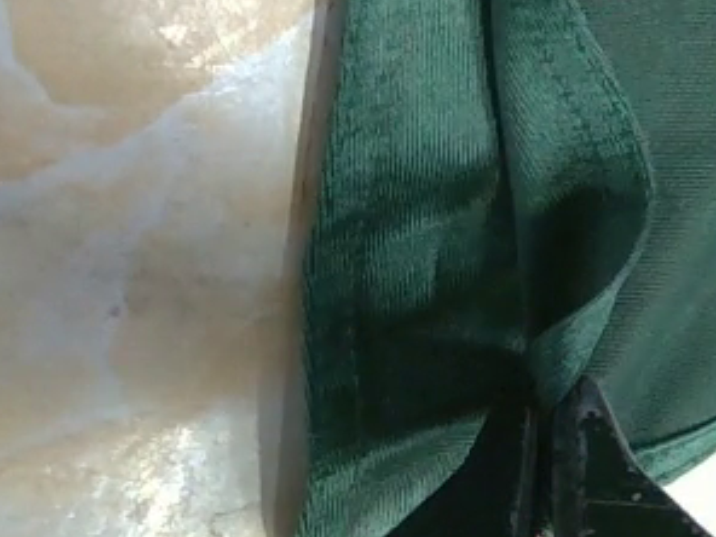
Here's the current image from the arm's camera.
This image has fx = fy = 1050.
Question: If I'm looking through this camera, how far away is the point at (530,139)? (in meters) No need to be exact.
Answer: 0.13 m

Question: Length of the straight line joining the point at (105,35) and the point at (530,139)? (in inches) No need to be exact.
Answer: 2 in

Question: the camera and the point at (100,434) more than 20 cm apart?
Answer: no

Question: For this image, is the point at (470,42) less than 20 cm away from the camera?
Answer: yes

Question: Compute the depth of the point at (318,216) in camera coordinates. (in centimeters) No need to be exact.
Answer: 12 cm

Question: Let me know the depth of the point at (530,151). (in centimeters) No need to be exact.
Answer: 13 cm

